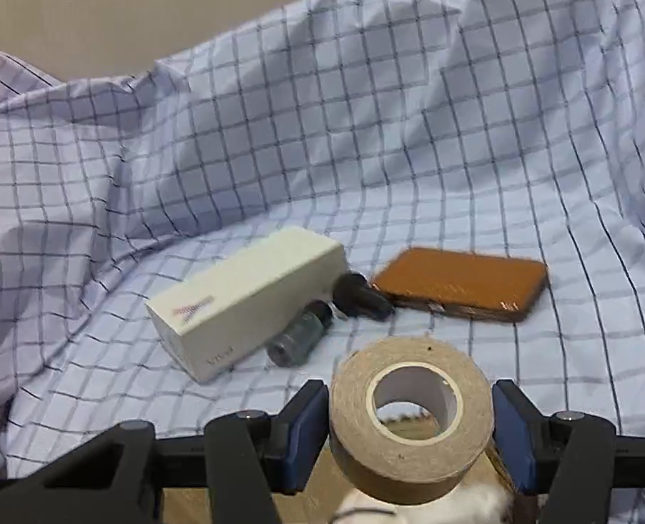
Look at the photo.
In terms of depth, which comes first from the camera: the point at 207,348 or the point at 194,238? Tell me briefly.
Answer:
The point at 207,348, I think.
Let me know the depth of the point at 309,122. Give it in centimetres. Answer in a sentence.
Answer:
It's about 67.5 centimetres away.
Measure the straight-line distance from the point at 485,215 to the point at 207,348. Give it in centimetres. Tell me briefly.
Answer:
roughly 33.6 centimetres
How far would I have to move to get from the point at 309,122 to the point at 322,320 in a straight line, in centimetres? Answer in a sentence.
Answer:
My estimate is 31.1 centimetres.
